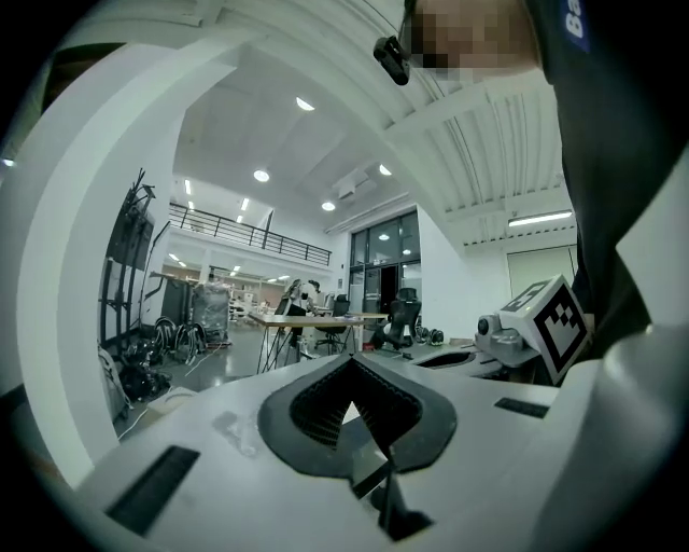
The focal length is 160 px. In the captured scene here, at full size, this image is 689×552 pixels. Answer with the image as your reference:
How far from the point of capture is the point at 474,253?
142.87 inches

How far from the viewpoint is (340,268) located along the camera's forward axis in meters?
7.337

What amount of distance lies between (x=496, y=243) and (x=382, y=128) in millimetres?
4041

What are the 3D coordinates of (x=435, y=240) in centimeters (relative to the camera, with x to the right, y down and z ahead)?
(266.5, -103.7, 447.8)

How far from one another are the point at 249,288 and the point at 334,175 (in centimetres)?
546.1

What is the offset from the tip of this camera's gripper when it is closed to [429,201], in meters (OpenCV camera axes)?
(1.134, -1.090, 1.894)

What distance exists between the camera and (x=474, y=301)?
3476 mm

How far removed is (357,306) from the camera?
673.2 centimetres

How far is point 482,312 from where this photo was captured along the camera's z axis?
3.269 metres

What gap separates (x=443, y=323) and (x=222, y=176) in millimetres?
8959

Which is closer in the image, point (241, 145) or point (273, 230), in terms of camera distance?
point (241, 145)

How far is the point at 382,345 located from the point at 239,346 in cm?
275.3

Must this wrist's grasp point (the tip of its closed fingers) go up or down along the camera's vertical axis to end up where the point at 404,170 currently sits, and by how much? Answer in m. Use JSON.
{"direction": "up", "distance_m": 1.212}

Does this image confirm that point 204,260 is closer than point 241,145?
No

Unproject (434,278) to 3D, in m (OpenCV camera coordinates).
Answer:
(2.522, 0.098, 4.348)

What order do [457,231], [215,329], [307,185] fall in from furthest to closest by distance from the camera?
[307,185], [457,231], [215,329]

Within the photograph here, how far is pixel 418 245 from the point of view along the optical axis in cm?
528.4

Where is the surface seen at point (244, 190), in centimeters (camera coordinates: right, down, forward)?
(-408.6, -340.7, 542.0)

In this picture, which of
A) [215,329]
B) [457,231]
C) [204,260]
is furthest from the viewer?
[204,260]

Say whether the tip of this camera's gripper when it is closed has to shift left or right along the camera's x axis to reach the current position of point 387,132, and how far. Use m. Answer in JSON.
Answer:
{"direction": "right", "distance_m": 0.383}

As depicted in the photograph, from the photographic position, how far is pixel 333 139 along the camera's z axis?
386.9cm

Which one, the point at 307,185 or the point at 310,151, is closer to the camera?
the point at 310,151

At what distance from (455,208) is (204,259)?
7.220m

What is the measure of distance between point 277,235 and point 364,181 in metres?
4.072

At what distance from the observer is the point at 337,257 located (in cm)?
757.8

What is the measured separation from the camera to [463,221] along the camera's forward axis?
2.415 metres

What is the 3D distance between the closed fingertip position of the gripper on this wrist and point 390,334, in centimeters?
249.8
